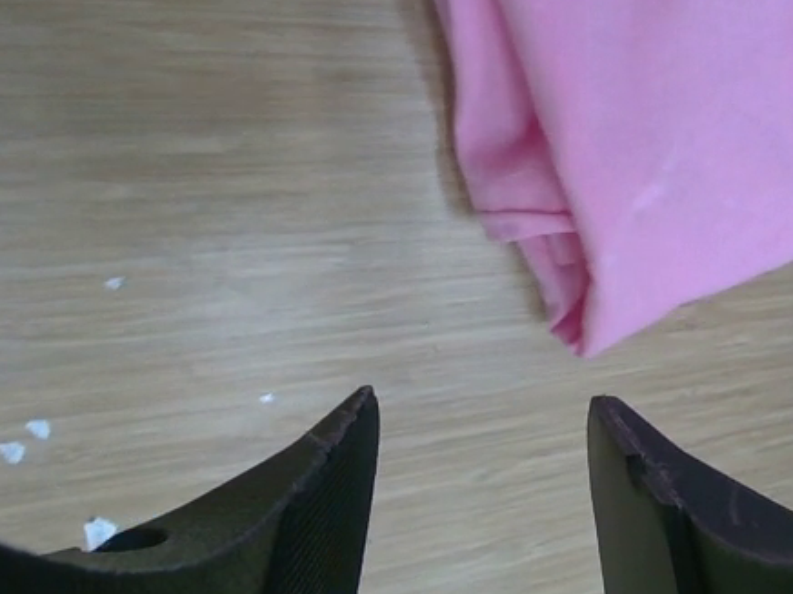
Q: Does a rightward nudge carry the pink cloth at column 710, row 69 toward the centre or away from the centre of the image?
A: away from the centre
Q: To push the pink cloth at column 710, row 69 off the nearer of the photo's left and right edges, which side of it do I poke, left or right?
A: left
